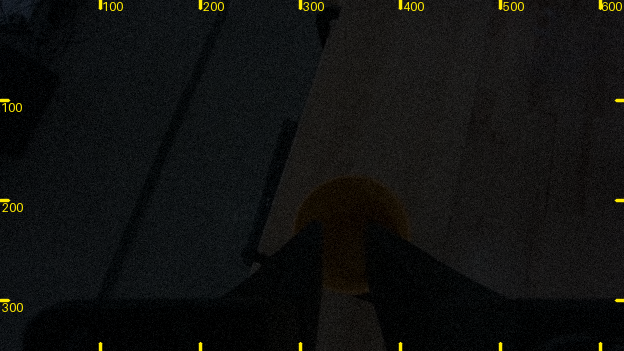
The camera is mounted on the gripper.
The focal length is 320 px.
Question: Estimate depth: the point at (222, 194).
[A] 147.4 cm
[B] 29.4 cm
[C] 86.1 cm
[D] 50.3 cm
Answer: A

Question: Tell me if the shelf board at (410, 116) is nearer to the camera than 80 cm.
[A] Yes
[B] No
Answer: A

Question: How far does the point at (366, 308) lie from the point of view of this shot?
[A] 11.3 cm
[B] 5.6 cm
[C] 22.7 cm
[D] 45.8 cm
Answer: D

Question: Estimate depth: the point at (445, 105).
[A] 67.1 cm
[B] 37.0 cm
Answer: B

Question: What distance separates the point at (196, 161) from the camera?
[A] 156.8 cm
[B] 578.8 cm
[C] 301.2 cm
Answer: A

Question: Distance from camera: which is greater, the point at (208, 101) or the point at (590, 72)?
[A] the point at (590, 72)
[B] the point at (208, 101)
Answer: B

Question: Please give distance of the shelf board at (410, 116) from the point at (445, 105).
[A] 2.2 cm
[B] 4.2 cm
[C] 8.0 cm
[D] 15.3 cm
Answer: B

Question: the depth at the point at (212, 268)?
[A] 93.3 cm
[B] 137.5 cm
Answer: B

